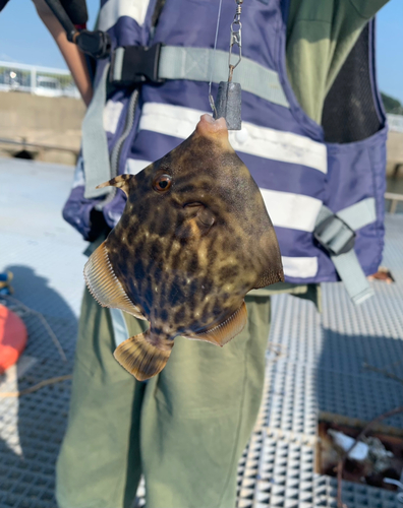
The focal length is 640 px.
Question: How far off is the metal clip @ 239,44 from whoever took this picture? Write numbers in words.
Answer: five hundred forty-nine millimetres

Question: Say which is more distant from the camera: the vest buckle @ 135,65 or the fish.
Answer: the vest buckle

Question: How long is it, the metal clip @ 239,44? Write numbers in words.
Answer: fifty-five millimetres

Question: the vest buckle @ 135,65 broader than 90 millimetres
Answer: no

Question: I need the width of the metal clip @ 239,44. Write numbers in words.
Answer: ten millimetres

